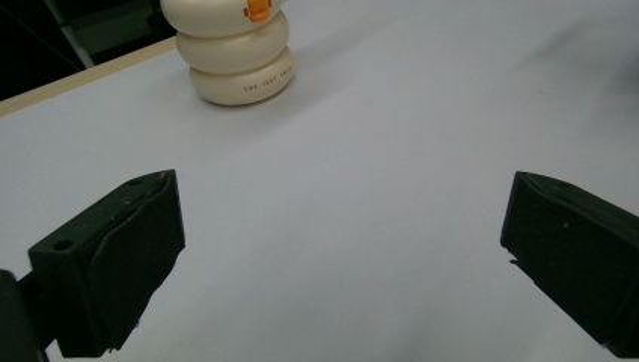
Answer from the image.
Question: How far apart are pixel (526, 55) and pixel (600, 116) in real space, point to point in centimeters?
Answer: 10.8 centimeters

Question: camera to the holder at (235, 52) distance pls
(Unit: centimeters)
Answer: 26.7 centimeters

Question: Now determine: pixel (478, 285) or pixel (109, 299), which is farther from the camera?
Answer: pixel (478, 285)

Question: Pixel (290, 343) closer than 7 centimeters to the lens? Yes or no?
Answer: no

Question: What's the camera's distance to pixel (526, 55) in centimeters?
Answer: 32.9 centimeters

